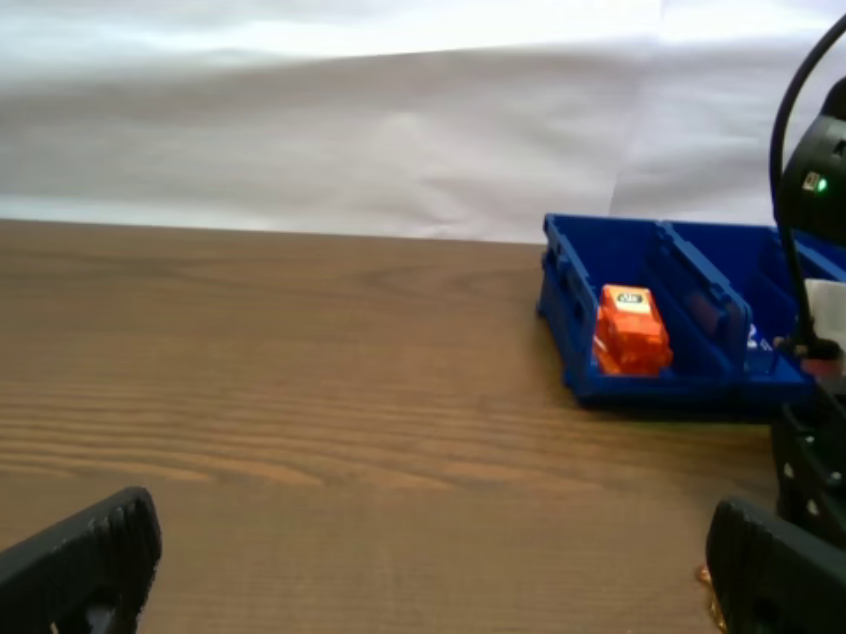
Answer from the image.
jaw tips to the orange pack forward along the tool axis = 284 mm
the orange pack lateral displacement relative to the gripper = right by 127 mm
